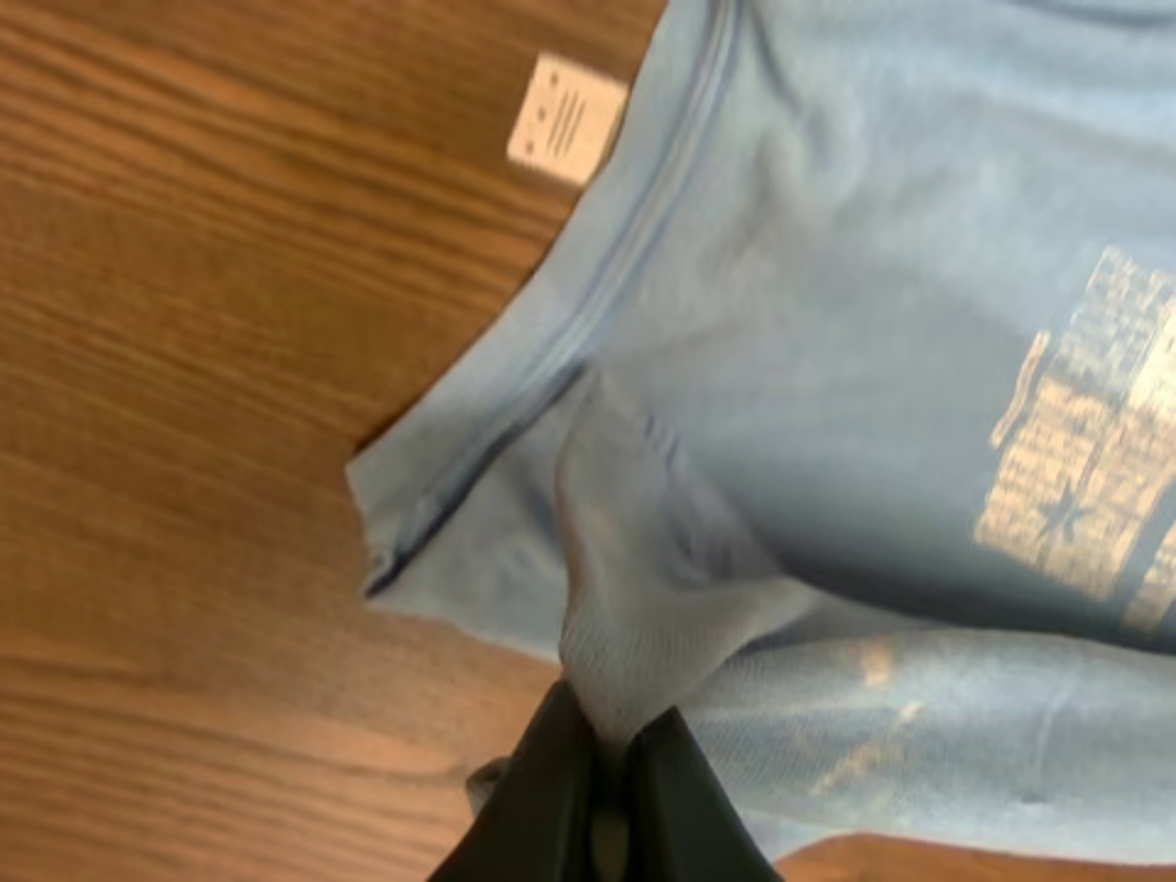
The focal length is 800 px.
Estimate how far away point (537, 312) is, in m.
0.209
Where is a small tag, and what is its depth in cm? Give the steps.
Location: (572, 111)
Opposite edges: (548, 171), (586, 70)
Apparent span = √((586 − 548)² + (171 − 70)²) = 108 px
Real span ≈ 2.6 cm
Distance = focal length × real span / apparent span = 800 × 2.6 / 108 = 19.3 cm
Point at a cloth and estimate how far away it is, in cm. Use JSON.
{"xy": [897, 454], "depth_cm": 22.1}
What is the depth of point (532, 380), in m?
0.212
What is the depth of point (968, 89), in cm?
20.2
